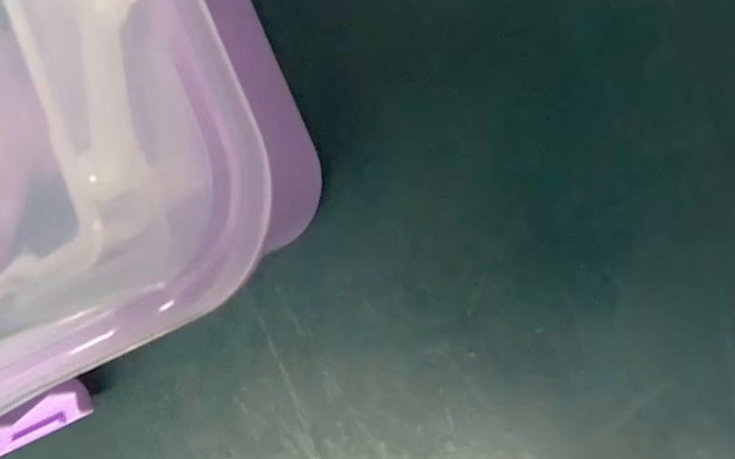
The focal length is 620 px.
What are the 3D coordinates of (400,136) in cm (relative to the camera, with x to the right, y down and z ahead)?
(0.8, -2.6, 18.4)

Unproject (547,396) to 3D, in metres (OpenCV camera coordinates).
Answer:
(0.045, 0.041, 0.182)

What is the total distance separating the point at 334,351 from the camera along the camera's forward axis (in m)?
0.190

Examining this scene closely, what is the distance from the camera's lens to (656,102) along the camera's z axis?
174mm

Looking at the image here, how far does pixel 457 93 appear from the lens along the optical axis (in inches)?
7.14

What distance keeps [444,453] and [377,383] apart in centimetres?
2.5

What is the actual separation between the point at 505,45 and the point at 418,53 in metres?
0.023

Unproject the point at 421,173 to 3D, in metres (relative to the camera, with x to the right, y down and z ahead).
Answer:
(0.014, -0.015, 0.184)

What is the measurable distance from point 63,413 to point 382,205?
12.8cm

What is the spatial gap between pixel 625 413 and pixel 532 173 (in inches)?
2.41

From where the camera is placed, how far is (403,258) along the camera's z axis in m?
0.186

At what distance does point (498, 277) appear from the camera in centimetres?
18.2

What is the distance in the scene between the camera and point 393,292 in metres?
0.187

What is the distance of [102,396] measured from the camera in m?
0.204

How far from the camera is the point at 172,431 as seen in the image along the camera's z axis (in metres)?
0.200

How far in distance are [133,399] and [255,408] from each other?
1.73 inches

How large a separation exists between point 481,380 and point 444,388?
1.0cm

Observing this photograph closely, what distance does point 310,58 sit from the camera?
0.187m
